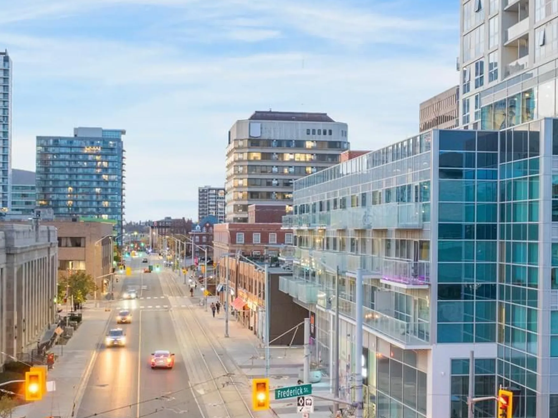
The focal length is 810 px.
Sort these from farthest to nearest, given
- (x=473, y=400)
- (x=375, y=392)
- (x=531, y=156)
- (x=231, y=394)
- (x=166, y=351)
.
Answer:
(x=166, y=351), (x=231, y=394), (x=375, y=392), (x=531, y=156), (x=473, y=400)

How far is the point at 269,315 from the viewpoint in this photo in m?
73.5

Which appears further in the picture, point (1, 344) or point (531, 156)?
point (1, 344)

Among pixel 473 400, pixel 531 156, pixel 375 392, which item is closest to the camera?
pixel 473 400

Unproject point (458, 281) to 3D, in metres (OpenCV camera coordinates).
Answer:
(8.22, 3.33, 36.74)

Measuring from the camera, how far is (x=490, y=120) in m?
49.8

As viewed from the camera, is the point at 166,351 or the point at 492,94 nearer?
the point at 492,94

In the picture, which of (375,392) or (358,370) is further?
(375,392)

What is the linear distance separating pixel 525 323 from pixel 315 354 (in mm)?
30487

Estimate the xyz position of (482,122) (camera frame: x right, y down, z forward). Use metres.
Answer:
(12.64, -5.30, 50.54)

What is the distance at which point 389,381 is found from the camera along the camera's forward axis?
4147 cm

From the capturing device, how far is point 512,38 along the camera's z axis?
61736mm

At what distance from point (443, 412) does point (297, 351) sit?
120 ft

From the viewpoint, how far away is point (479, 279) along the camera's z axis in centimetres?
3677

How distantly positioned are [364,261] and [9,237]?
27.0 meters

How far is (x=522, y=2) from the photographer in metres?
61.1

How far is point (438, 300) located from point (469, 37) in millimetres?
38995

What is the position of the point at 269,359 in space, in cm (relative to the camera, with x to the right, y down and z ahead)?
(-73, 1192, 6305)

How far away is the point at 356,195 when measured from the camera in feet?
168

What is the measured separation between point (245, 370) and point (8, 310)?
1824cm

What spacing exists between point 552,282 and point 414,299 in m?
7.66

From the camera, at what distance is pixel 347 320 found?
51.7 meters

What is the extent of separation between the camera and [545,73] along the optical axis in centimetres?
4478
